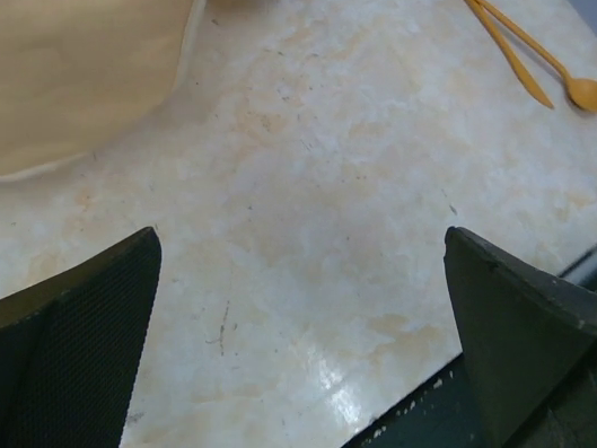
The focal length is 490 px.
if the hand moves 180 millimetres straight ahead, does it still fall short of the utensil at pixel (535, 91)
[A] No
[B] Yes
-> [B]
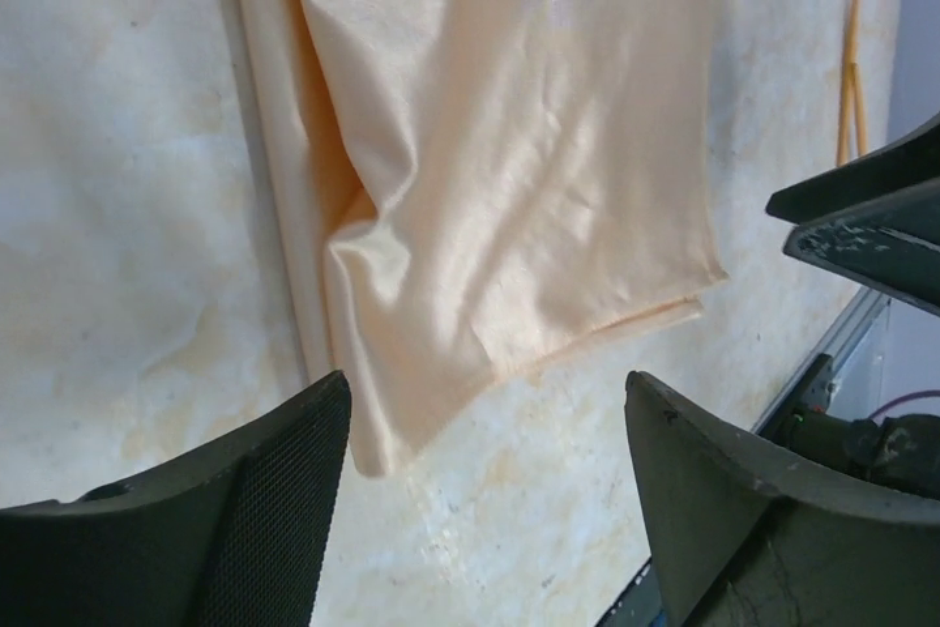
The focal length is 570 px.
if the hand moves 150 millimetres straight ahead, does it still fall short of the cloth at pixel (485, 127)
[A] Yes
[B] No
-> [B]
